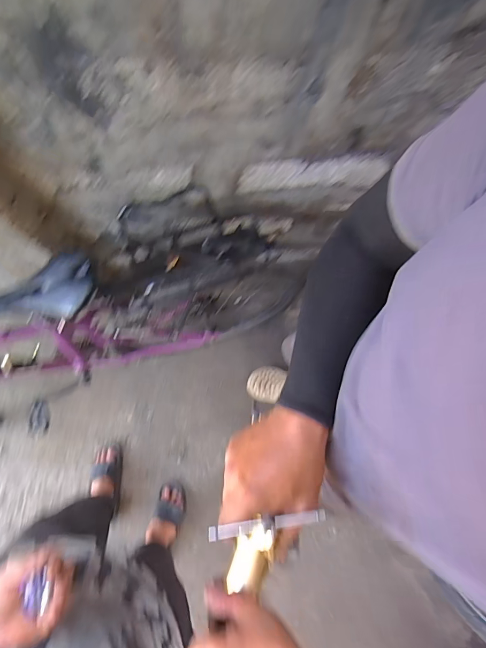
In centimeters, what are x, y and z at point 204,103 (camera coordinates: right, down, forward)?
(-5.6, -31.8, 51.4)

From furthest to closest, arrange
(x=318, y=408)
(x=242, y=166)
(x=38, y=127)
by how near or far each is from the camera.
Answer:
(x=242, y=166), (x=38, y=127), (x=318, y=408)

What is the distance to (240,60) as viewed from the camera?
17.96 inches

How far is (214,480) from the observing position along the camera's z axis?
1381 millimetres

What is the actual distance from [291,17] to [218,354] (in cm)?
123.5

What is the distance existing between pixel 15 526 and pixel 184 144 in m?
1.552

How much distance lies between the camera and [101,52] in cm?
43.8

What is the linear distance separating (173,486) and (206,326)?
652 mm

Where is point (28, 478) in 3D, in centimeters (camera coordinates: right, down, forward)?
(-84.6, 60.9, 140.6)

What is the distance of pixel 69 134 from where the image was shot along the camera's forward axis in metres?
0.564

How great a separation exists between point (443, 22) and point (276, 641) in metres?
0.649

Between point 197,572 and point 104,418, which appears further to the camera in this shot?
point 104,418

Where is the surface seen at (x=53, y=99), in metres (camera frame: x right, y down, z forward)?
(-0.268, -0.316, 0.503)

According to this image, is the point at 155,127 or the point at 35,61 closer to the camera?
the point at 35,61

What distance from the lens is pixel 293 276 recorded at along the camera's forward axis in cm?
101.5

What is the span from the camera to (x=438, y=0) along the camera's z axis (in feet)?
1.282

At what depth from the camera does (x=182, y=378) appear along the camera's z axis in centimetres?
148.7

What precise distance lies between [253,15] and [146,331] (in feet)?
2.317

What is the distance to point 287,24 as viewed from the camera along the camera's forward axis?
0.413 metres

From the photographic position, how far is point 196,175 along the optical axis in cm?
68.8

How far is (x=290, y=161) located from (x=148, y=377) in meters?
1.061

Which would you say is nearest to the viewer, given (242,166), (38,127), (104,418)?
(38,127)

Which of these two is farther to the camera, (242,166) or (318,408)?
(242,166)
